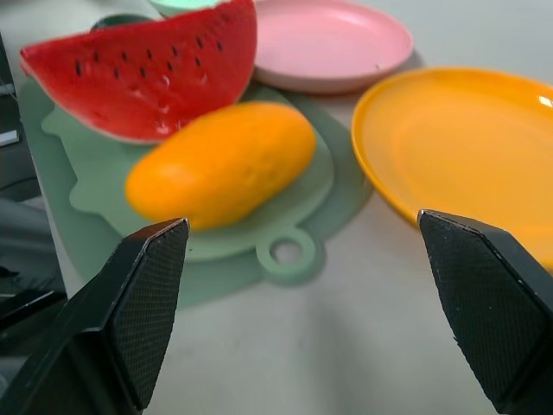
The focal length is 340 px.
| the point at <63, 44> distance to camera (centimetres) | 18.8 |
| the point at <371, 399>/the point at <498, 82> closer to camera | point at <371, 399> |
| which farther the point at <210, 57> or the point at <163, 155> | point at <210, 57> |
| the point at <130, 360> camera range (centimetres) | 6.2 |
